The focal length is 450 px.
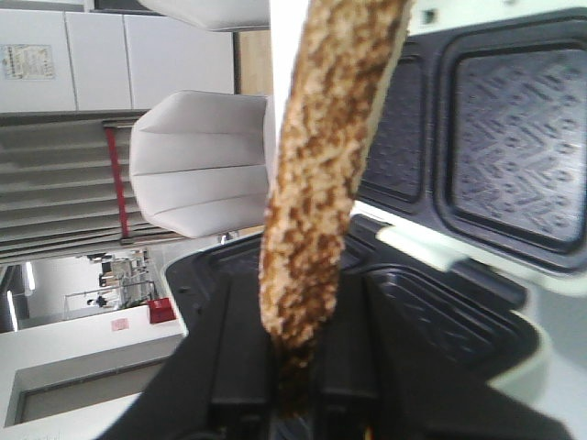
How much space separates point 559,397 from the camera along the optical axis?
0.32 metres

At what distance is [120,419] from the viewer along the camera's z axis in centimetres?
6.7

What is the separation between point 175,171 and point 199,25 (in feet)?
2.05

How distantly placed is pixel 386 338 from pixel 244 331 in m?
0.03

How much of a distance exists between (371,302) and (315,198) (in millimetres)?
33

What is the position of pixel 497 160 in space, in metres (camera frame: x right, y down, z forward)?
(0.124, -0.024, 0.275)

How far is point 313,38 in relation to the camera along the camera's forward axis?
7.2cm

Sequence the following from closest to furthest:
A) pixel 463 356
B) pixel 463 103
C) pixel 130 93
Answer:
pixel 463 356, pixel 463 103, pixel 130 93

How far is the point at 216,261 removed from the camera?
15.01 inches

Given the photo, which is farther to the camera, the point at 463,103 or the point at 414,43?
the point at 414,43

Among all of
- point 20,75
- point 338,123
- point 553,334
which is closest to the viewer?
point 338,123

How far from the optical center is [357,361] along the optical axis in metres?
0.09

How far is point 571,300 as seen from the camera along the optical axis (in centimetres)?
29.8

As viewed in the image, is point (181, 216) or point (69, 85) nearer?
point (181, 216)

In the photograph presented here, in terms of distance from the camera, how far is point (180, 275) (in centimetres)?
35.5

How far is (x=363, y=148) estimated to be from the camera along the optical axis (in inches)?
3.14

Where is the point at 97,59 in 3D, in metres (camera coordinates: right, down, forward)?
(-1.177, -0.842, 2.715)

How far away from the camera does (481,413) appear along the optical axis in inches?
2.70

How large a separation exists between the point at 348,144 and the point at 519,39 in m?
0.22

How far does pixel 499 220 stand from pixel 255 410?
244 millimetres

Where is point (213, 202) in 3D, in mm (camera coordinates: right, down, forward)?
(-274, 8, 1518)

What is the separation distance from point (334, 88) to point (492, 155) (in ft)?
0.77

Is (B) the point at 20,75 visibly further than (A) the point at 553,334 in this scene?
Yes
